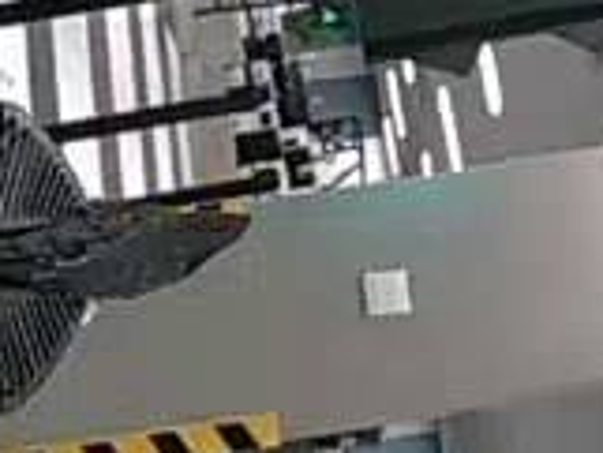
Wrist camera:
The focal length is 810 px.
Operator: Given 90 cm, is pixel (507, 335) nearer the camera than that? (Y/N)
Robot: N
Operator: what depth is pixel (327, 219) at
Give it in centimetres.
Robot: It's roughly 228.8 cm from the lens.
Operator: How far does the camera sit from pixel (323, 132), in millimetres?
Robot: It's roughly 8074 mm from the lens.
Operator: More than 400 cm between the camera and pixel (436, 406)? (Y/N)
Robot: N
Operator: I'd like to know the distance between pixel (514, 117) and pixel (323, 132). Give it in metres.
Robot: Approximately 2.511 m.
